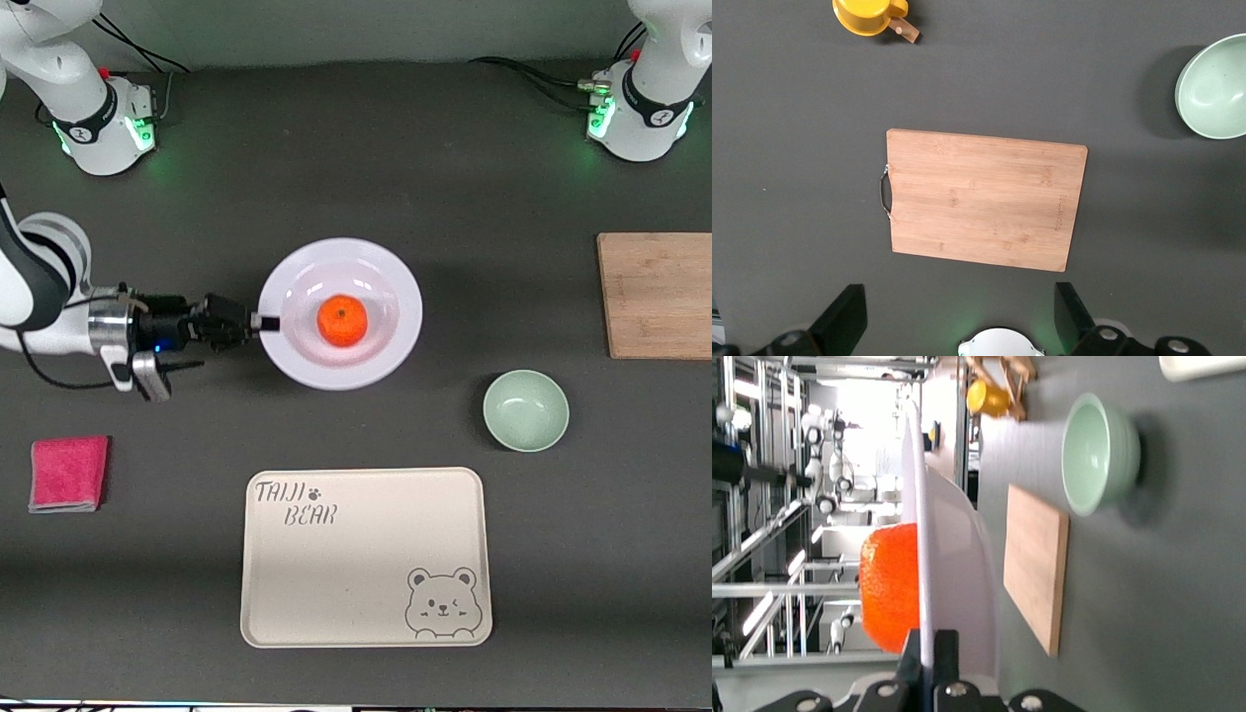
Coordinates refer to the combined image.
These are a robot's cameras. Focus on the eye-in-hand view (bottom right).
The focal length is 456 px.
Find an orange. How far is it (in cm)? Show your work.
Pixel: (889, 585)
Edge pixels: (886, 526), (890, 650)
Size in pixels = √((890 − 886)² + (650 − 526)²) = 124 px
True size ≈ 6.0 cm
Depth = focal length × true size / size in pixels = 456 × 6.0 / 124 = 22.1 cm
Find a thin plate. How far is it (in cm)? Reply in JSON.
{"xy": [956, 536], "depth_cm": 18.5}
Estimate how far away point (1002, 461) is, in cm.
113.3
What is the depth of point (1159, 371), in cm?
46.9
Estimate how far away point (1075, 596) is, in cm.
67.9
